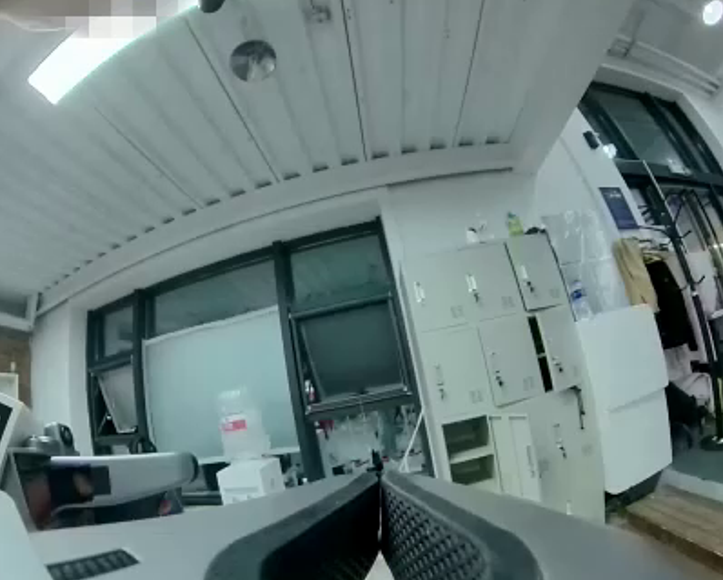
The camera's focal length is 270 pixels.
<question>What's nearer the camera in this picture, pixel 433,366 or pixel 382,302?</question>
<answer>Pixel 433,366.</answer>
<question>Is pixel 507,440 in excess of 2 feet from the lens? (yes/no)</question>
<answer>Yes.</answer>
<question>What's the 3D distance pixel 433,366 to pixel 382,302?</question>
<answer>3.1 feet.</answer>
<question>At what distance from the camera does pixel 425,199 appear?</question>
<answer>6.9 feet.</answer>
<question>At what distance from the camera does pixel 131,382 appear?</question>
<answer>7.2 feet.</answer>
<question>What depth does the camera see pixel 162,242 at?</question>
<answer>7.1 feet.</answer>
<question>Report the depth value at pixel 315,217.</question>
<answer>7.3 feet.</answer>
